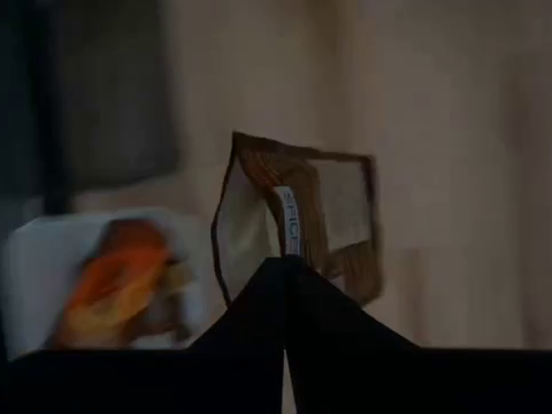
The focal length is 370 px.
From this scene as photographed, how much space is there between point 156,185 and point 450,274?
0.259 m

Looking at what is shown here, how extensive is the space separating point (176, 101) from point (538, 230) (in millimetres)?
309

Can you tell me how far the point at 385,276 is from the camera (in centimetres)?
31.1

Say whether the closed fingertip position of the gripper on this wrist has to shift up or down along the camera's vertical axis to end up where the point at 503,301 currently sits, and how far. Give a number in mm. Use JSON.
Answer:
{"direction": "down", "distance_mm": 54}

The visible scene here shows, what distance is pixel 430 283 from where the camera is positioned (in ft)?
1.006

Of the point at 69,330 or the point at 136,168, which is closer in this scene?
the point at 69,330

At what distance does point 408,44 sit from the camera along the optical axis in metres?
0.296

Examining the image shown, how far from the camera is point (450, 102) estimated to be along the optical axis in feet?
0.968

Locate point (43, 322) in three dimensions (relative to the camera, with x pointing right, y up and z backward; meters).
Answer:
(-0.190, -0.094, -0.288)

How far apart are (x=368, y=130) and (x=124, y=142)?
0.213 m

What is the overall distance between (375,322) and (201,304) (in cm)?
26.9

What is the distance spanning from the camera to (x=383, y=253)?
12.19 inches

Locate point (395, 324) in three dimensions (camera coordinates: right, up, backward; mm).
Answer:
(98, -97, -313)

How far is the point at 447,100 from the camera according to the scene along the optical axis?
295 millimetres

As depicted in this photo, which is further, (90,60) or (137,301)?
(90,60)

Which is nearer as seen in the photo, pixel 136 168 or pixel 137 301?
pixel 137 301

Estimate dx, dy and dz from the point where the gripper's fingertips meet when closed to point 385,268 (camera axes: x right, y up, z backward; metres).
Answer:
(0.087, -0.030, -0.201)

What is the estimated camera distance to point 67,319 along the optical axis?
0.949 ft

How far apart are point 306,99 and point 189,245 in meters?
0.161

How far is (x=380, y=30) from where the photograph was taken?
0.298m

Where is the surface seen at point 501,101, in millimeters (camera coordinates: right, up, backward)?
(169, 79, -290)

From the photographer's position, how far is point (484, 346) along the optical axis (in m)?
0.305

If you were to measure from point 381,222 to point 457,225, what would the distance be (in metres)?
0.057

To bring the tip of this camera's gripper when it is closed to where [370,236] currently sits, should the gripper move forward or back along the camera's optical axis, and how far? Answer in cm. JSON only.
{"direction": "forward", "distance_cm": 19.8}

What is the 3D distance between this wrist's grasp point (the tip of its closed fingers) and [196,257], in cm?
23.0
